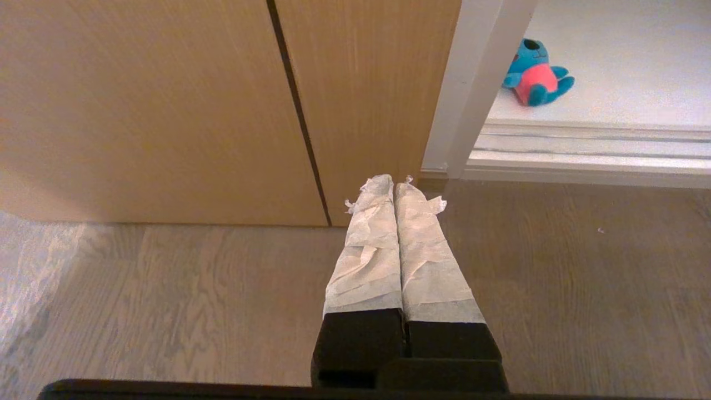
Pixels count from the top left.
The estimated depth of the brown panel at (x=166, y=110) from the camera is 41.3 cm.
Straight-line distance, the brown panel at (x=166, y=110) to the floor at (x=555, y=289): 70.2 cm.
Between point (x=396, y=130) and the floor at (x=555, y=289), the one closer to the camera is point (x=396, y=130).
Between point (x=603, y=283) and point (x=640, y=50), the more distant from the lens is point (x=640, y=50).
Point (x=575, y=223) is at a depth of 72.9 cm.
Point (x=50, y=120) lies at a distance from point (x=575, y=223) of about 88.1 cm.
Relative to point (x=253, y=200), point (x=554, y=205) is further back by 12.7 cm.
